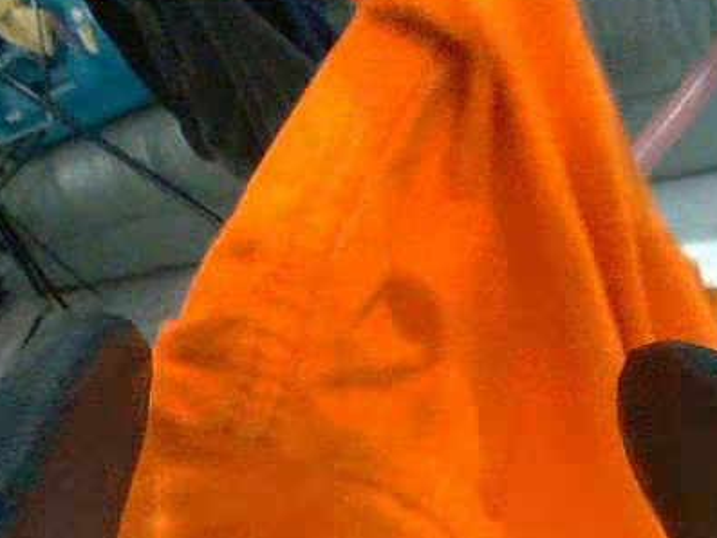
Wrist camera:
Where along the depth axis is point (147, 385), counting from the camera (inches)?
Approx. 3.9 in.
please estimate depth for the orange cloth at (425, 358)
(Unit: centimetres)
Approx. 12.4 cm.
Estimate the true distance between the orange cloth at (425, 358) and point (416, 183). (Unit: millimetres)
Approx. 31 mm.
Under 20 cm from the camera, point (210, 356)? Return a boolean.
True
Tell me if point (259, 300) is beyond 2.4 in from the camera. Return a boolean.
True
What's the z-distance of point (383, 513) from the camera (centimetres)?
Approx. 12.7 cm.
